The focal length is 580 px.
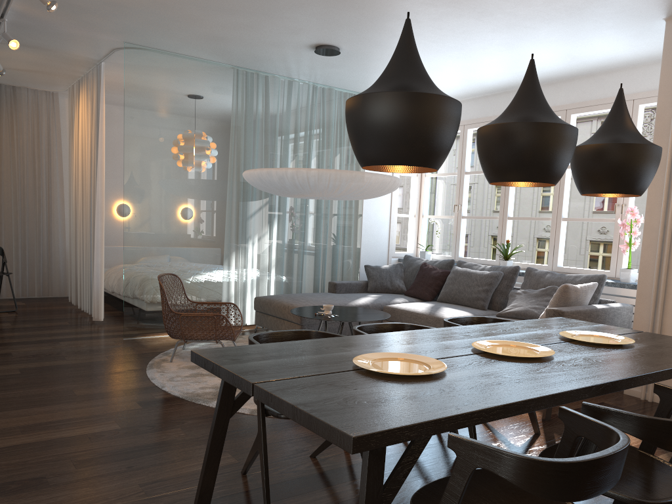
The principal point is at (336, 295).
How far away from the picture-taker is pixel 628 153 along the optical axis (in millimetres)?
2674

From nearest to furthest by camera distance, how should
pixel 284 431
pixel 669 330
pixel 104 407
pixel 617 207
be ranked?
pixel 284 431 → pixel 104 407 → pixel 669 330 → pixel 617 207

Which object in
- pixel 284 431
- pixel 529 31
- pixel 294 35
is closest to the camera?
pixel 284 431

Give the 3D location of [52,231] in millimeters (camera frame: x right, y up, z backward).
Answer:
(-3846, 872, -7864)

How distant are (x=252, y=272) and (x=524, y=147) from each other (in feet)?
14.5

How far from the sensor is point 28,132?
7.58 metres

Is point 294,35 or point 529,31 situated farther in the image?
point 294,35

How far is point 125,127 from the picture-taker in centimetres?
544

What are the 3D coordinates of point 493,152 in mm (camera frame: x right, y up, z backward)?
(644, 586, -2377)

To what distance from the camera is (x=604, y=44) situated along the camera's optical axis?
480 centimetres

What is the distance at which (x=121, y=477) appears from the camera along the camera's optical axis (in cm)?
268

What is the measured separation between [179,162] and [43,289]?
137 inches

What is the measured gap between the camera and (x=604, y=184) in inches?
109

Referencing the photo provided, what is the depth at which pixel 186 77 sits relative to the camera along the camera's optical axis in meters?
5.71

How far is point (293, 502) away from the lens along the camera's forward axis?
2518 millimetres

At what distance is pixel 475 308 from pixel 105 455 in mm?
3918

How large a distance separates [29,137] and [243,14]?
4.51 metres

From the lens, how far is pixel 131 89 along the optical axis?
17.8ft

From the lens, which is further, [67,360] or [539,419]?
[67,360]

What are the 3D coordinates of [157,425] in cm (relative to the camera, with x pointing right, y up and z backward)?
(-104, -75, -337)

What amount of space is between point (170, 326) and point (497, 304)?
3.13 meters

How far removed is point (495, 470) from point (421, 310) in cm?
424

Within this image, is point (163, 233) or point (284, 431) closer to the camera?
point (284, 431)
